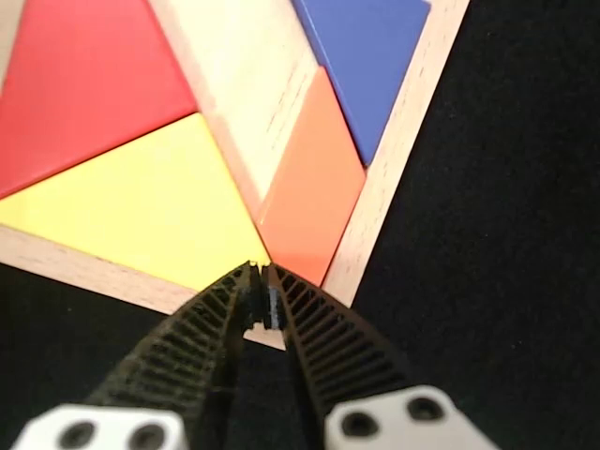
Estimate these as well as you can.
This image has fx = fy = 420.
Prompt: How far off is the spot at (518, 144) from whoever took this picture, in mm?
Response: 138 millimetres

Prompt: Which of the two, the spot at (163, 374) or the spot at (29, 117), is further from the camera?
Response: the spot at (29, 117)

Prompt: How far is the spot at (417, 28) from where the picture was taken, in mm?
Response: 127 millimetres

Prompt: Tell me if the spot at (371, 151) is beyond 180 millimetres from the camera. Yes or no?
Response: no

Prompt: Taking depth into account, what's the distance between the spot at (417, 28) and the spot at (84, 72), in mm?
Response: 98 millimetres

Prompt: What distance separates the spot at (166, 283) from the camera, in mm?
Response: 133 millimetres

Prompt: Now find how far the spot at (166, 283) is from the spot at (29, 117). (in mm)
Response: 62 millimetres

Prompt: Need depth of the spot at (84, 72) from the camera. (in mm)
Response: 122 millimetres

